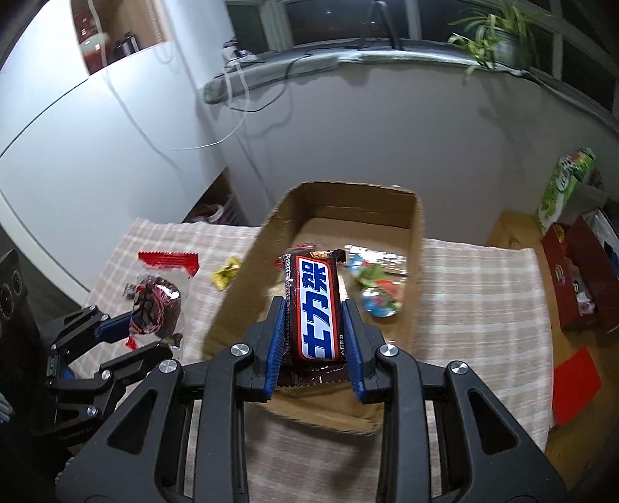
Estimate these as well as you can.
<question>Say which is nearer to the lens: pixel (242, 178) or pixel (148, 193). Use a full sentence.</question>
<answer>Comparing pixel (242, 178) with pixel (148, 193), the nearer to the camera is pixel (148, 193).</answer>
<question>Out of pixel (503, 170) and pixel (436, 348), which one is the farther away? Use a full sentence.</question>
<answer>Given pixel (503, 170) and pixel (436, 348), the farther one from the lens is pixel (503, 170).</answer>
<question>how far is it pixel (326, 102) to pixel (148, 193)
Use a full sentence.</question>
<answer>Taking depth into account, pixel (326, 102) and pixel (148, 193) are 51.6cm apart.</answer>
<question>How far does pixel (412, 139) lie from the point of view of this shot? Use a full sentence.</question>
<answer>From the viewpoint of this photo, pixel (412, 139) is 52.7cm away.</answer>
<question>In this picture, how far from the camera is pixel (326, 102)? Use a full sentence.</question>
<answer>The scene depth at pixel (326, 102) is 52.7cm.</answer>
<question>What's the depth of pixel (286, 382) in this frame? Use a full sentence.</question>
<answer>Pixel (286, 382) has a depth from the camera of 10.3cm.</answer>
